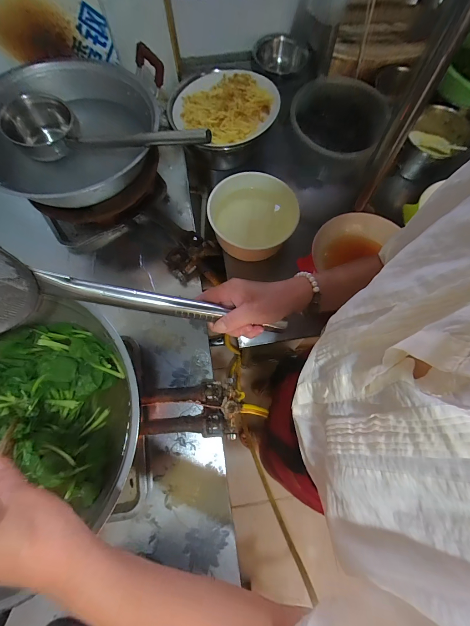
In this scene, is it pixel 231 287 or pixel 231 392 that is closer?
pixel 231 287

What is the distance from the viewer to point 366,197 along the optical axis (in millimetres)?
599

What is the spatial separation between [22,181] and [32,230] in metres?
0.225

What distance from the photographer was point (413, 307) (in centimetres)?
20.3

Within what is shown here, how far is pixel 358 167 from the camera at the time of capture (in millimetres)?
688

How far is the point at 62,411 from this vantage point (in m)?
0.404

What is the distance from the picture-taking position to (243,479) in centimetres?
124.2

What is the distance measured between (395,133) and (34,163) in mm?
725

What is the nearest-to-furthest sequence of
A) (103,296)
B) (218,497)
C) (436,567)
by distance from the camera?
(436,567), (103,296), (218,497)

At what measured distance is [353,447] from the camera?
214 mm

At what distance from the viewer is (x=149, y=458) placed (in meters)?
0.543

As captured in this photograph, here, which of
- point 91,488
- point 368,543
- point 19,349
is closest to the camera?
point 368,543

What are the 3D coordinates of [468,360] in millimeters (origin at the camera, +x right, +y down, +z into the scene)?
(137, 28, 161)

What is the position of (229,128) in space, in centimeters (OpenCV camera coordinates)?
(-1.4, -42.6, 64.5)

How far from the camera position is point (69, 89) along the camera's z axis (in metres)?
0.613

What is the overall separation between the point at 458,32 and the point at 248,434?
1.178 meters

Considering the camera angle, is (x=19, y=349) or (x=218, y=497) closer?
(x=19, y=349)

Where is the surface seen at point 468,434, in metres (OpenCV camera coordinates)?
(0.122, 0.064, 0.141)

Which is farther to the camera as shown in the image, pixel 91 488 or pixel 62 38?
pixel 62 38

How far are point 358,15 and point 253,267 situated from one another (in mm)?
703

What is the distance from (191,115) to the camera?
664 millimetres

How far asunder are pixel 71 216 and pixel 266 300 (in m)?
0.491
